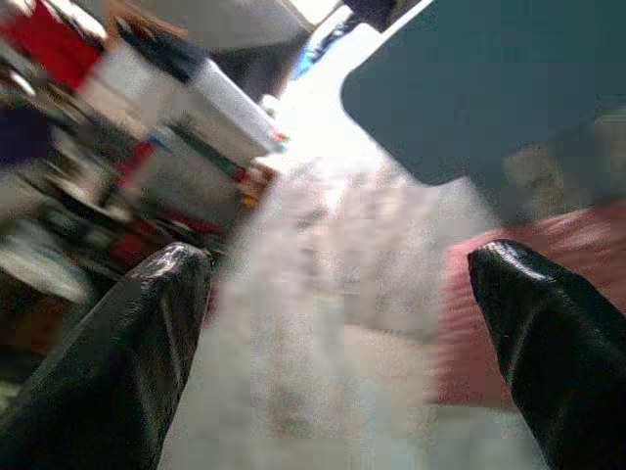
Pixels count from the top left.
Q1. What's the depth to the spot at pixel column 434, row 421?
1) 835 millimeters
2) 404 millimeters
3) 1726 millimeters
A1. 1)

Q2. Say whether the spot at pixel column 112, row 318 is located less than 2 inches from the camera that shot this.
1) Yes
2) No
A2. 2)

